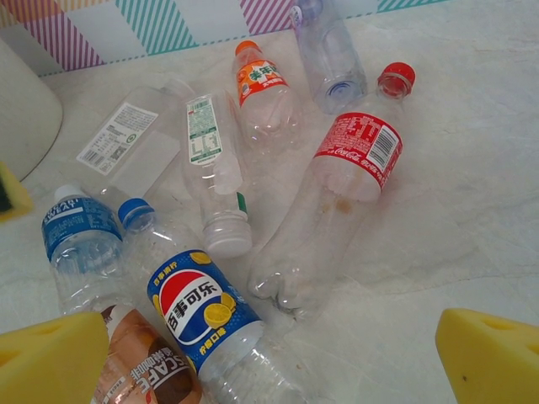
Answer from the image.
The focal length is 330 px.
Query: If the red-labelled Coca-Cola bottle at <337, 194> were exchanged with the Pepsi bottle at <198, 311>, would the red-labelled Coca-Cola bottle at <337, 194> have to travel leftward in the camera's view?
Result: yes
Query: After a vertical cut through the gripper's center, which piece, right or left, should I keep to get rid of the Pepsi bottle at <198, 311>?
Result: right
